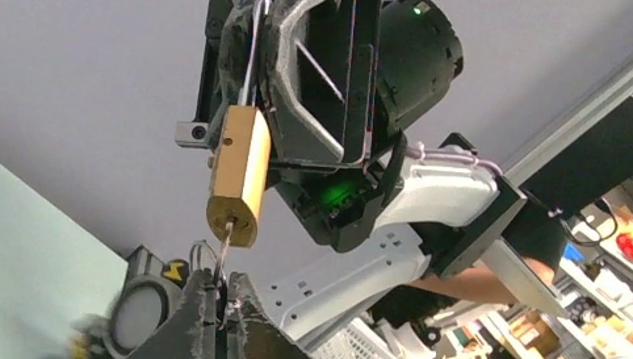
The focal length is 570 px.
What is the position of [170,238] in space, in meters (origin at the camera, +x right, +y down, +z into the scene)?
(-0.216, 0.087, 0.808)

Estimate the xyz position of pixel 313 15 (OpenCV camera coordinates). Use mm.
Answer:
(-2, -63, 222)

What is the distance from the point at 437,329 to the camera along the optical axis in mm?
1498

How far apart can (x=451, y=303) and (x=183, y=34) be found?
1.048 m

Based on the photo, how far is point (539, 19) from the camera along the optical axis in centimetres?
79.2

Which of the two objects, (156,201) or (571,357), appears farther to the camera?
(571,357)

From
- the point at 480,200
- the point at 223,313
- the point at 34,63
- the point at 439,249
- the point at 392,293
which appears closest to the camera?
the point at 223,313

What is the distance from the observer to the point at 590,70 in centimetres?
83.6

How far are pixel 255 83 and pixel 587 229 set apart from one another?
4.950m

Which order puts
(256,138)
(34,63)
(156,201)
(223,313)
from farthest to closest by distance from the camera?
(156,201) → (34,63) → (256,138) → (223,313)

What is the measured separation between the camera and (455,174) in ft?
1.591

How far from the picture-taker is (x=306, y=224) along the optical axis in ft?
1.208

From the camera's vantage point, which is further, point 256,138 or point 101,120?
point 101,120

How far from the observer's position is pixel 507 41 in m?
0.795

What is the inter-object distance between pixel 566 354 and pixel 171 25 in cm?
429.4

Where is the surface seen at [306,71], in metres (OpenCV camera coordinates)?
(-0.004, -0.038, 0.204)

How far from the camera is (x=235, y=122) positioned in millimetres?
139

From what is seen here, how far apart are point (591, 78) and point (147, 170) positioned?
0.622 metres

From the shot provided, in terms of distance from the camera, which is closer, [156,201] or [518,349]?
[156,201]

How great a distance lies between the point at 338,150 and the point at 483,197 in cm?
34.5

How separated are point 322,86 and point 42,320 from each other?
0.452 meters

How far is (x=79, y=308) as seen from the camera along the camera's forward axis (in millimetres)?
589

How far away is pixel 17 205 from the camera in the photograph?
0.633 meters
